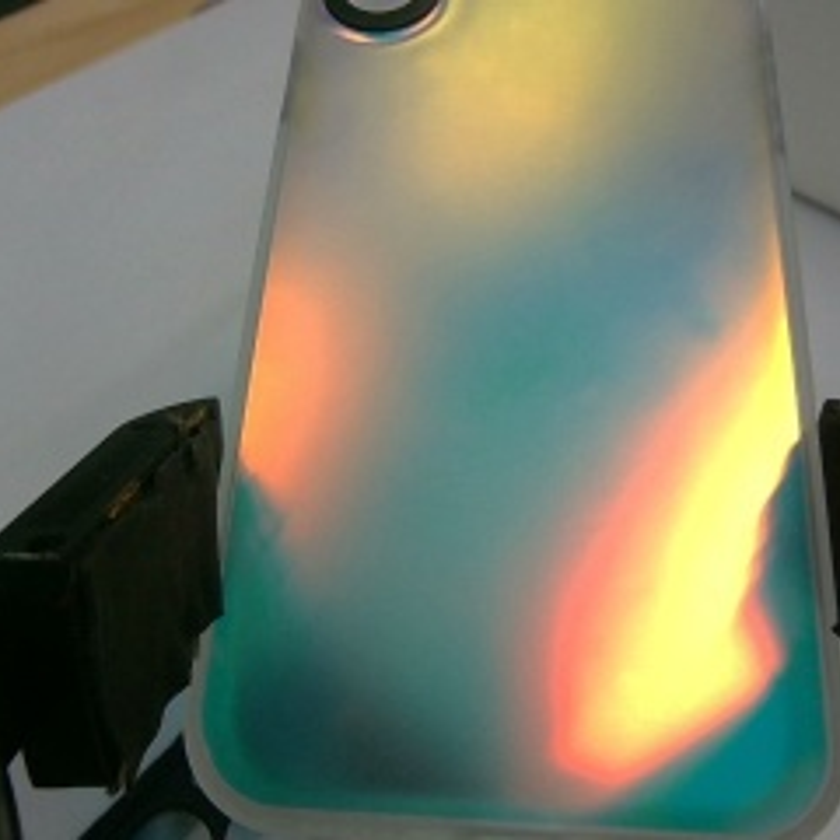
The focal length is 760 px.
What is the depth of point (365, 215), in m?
0.102
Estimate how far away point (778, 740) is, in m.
0.081
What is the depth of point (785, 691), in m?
0.081
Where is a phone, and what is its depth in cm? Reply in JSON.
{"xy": [519, 656], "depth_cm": 8.3}
